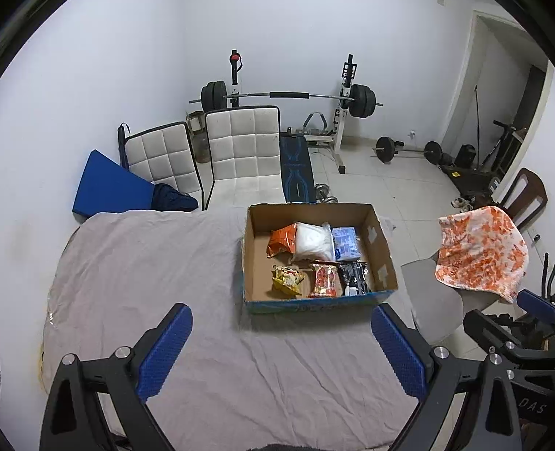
Between the spot at (229, 278) and the spot at (224, 167), the one more in the foreground is the spot at (229, 278).
The spot at (229, 278) and the spot at (416, 125) sit about 109.4 inches from each other.
When the spot at (386, 168) and the spot at (385, 281) are compared by camera distance, the farther is the spot at (386, 168).
From where the picture was taken, the spot at (108, 165) is about 31.9 inches away.
Taking depth into account, the spot at (108, 165) and the spot at (224, 167) are 26.1 inches apart.
Relative to the camera, the spot at (440, 271) sits at a depth of 35.2 inches.
Seen from the camera, the spot at (416, 125) lies at a depth of 85.0 inches.
The straight-line distance between the spot at (385, 281) and the spot at (386, 168) is 81.3 inches.
